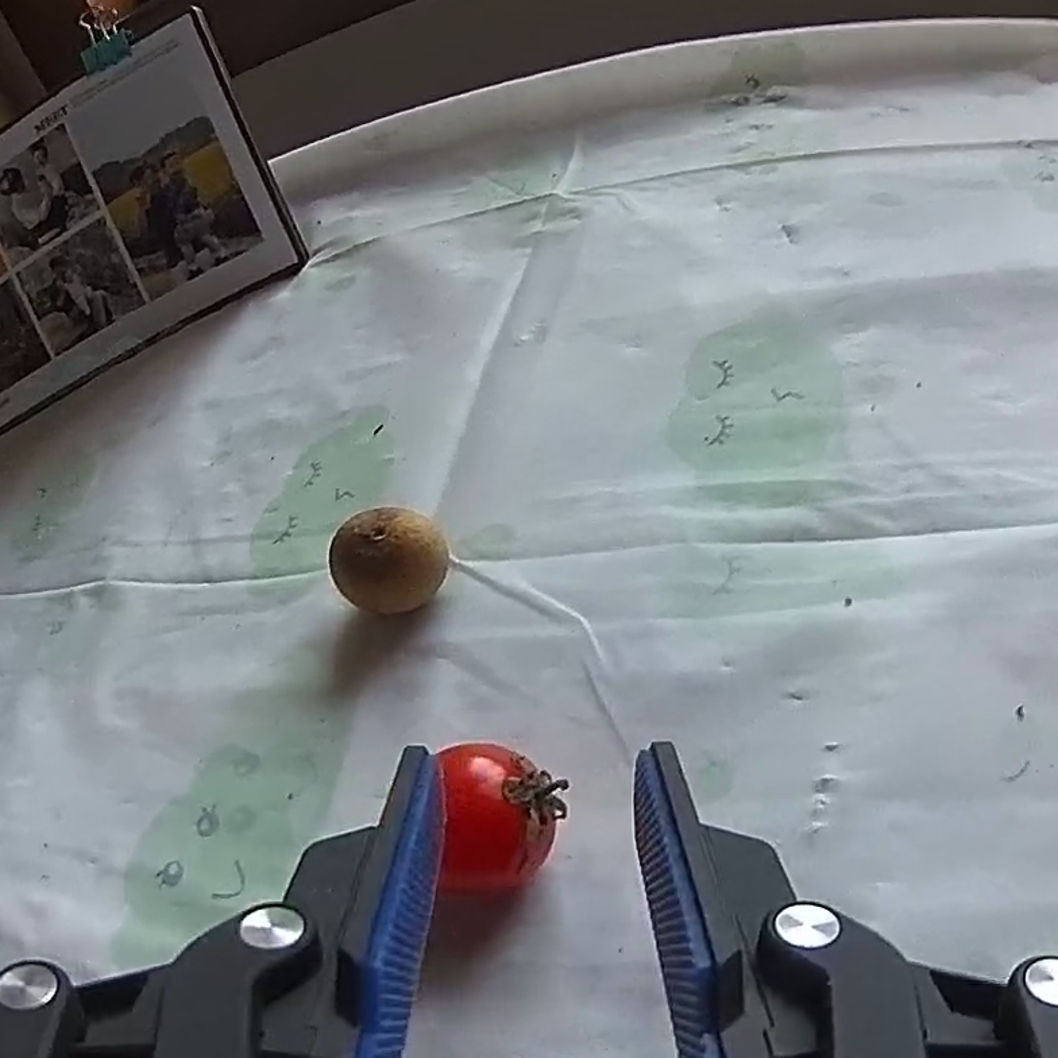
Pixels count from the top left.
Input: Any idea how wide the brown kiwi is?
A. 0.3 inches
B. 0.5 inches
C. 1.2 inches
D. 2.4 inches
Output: C
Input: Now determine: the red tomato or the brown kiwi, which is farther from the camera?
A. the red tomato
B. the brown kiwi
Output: B
